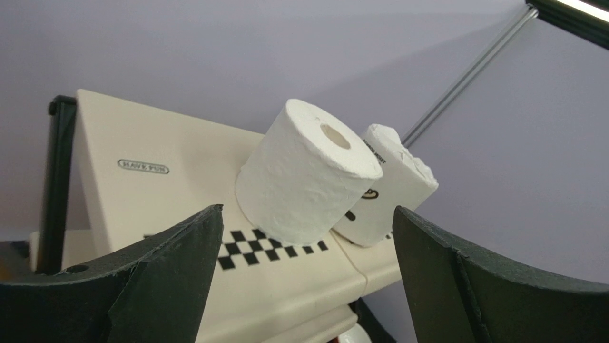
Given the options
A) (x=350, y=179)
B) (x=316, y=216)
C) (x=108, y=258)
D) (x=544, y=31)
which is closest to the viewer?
(x=108, y=258)

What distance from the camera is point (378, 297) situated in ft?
3.391

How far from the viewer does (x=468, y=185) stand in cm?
87.1

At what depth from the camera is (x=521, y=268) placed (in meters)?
0.079

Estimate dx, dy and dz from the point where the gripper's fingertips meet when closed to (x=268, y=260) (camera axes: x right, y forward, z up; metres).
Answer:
(-0.034, 0.115, -0.055)

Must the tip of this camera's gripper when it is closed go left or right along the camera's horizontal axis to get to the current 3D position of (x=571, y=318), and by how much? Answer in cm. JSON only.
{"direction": "right", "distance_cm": 4.6}

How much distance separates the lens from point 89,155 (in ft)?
0.763

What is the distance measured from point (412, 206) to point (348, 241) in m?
0.086

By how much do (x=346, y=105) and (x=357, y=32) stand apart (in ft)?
0.595

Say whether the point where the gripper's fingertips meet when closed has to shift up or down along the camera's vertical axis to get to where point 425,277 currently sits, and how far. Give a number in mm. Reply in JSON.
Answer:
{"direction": "down", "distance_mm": 17}

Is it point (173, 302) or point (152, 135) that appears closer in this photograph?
point (173, 302)

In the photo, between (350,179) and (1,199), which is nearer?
(350,179)

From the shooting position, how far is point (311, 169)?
0.257m

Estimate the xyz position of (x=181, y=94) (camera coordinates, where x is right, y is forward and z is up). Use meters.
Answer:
(-0.214, 0.515, 0.134)

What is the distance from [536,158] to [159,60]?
0.870m

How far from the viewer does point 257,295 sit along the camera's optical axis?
22.8 centimetres

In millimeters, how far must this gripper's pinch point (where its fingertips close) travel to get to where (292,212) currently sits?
130

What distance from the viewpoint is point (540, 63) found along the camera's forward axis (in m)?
0.789

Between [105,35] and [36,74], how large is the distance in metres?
0.099

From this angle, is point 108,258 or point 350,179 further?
point 350,179

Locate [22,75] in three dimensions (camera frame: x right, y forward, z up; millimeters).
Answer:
(-361, 386, 125)

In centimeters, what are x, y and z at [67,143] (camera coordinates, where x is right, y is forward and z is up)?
(-20.4, 25.9, 2.7)

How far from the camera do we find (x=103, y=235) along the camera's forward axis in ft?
0.652

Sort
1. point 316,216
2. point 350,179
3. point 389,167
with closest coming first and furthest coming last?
point 350,179 < point 316,216 < point 389,167

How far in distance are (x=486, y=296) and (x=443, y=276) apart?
22 mm

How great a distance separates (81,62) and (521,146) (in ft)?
3.099

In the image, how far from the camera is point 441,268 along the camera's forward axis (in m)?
0.096
